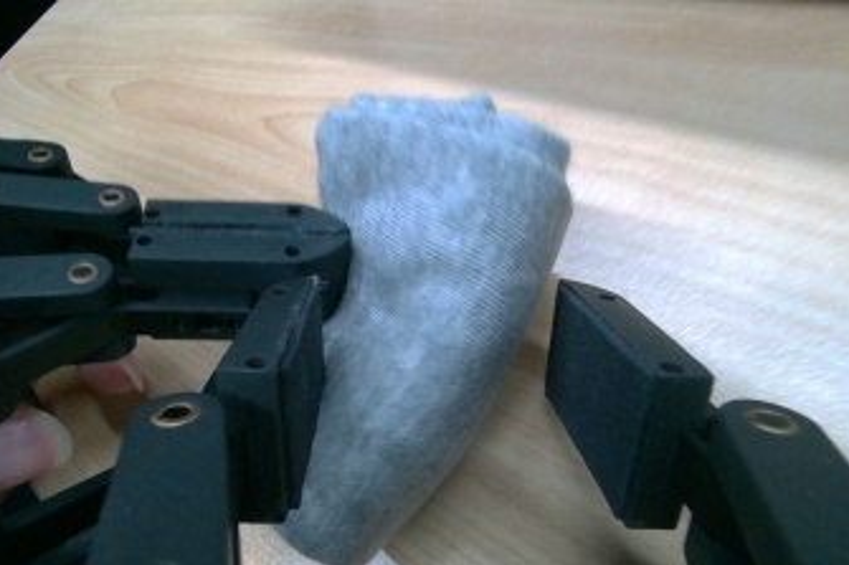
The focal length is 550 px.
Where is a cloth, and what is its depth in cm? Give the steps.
Position in the image: (442, 183)
Endpoints: (411, 512), (450, 103)
Size in the image = √((450 - 411)² + (512 - 103)²) = 411 px
True size ≈ 6.4 cm
Distance from the camera = focal length × true size / size in the image = 550 × 6.4 / 411 = 8.6 cm
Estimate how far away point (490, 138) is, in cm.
8.1
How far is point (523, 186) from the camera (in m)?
0.081
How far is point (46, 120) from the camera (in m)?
0.292
